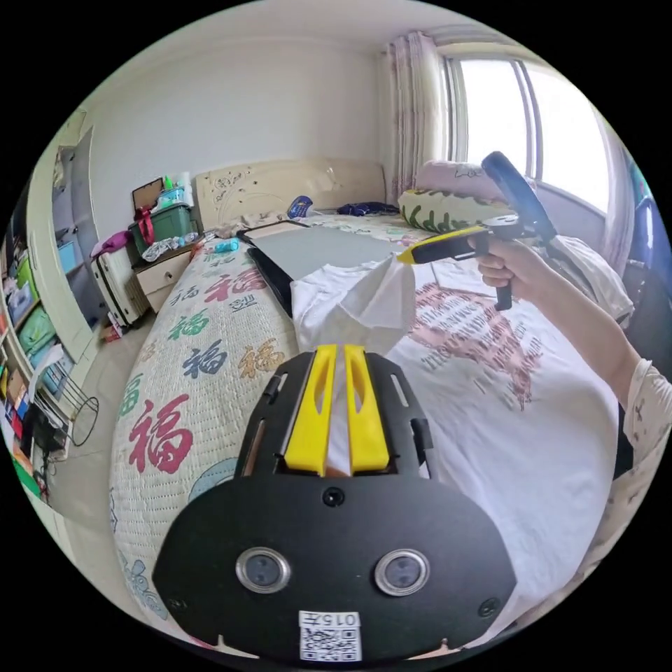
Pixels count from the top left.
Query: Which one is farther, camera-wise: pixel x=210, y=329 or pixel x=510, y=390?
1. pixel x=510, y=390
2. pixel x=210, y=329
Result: 2. pixel x=210, y=329
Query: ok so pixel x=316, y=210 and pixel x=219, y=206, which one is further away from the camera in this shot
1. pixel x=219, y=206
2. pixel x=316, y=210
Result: 2. pixel x=316, y=210
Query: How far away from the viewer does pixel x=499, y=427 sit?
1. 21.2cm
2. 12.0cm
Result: 1. 21.2cm
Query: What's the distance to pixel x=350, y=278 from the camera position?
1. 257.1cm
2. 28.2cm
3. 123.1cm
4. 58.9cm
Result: 4. 58.9cm
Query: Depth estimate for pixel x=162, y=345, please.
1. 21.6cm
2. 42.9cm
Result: 2. 42.9cm
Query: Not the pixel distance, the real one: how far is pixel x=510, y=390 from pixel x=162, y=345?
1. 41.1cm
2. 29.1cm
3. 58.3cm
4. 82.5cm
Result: 4. 82.5cm
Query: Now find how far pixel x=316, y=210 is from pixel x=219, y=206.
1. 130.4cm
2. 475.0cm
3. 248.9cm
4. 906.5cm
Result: 1. 130.4cm
